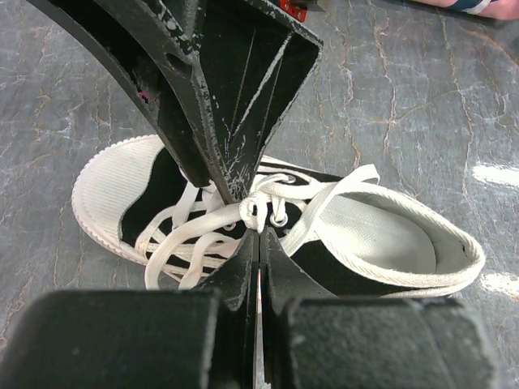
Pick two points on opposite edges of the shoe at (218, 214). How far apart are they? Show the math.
True size ≈ 21.3 cm
Edge pixels: (74, 209), (449, 222)
Apparent size = √((449 - 74)² + (222 - 209)²) = 375 px
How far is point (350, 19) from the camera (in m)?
0.317
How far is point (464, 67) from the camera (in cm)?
30.6
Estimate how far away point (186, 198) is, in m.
0.185
